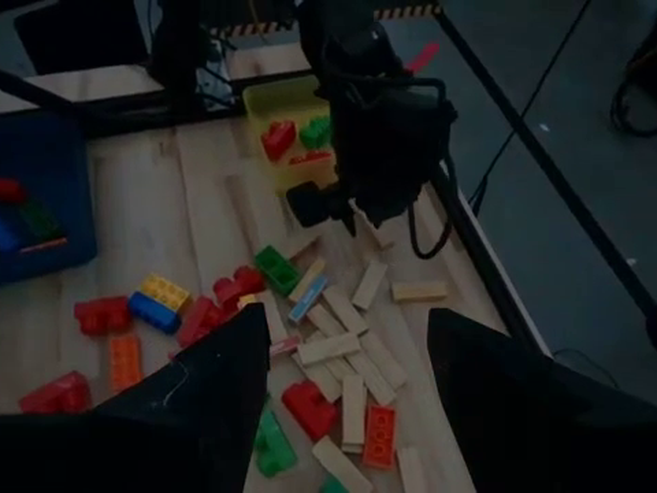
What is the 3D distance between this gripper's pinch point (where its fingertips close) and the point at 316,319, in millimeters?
479

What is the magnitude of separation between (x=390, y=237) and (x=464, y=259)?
4.46 inches

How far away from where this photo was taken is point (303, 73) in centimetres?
84.2

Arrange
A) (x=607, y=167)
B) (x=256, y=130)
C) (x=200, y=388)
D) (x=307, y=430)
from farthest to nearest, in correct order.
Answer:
1. (x=607, y=167)
2. (x=256, y=130)
3. (x=307, y=430)
4. (x=200, y=388)

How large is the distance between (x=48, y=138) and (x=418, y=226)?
606 mm

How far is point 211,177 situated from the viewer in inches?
27.92

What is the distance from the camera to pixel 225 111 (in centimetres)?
77.4

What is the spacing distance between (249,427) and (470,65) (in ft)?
8.381

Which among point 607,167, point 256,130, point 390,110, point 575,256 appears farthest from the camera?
point 607,167

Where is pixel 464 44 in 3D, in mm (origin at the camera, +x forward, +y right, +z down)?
(2423, 733, -1089)

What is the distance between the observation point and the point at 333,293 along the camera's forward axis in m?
0.604

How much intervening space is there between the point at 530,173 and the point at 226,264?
1.720 m

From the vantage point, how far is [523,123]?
2118 mm

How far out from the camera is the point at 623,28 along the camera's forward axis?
2.629 meters

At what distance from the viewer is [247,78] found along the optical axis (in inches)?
32.40

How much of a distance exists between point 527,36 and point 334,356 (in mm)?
2608

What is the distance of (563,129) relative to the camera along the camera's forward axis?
2.129 metres

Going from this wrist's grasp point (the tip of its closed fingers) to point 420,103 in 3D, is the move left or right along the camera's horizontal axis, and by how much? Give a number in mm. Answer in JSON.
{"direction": "right", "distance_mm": 81}

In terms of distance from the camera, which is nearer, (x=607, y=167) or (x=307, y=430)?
(x=307, y=430)

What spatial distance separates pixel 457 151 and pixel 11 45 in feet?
6.543

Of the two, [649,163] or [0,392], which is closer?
[0,392]

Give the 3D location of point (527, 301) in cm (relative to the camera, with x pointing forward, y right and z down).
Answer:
(163.4, 72.0, 20.1)

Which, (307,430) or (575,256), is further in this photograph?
(575,256)

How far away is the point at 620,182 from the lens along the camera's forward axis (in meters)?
1.974

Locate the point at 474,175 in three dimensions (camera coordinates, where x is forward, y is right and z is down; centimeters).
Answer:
(193.2, 62.3, -30.2)

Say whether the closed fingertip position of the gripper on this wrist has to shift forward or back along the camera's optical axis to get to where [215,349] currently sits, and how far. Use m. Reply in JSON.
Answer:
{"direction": "back", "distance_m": 0.030}

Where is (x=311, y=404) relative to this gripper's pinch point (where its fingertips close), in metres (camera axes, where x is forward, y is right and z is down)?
(0.405, -0.026, 0.164)
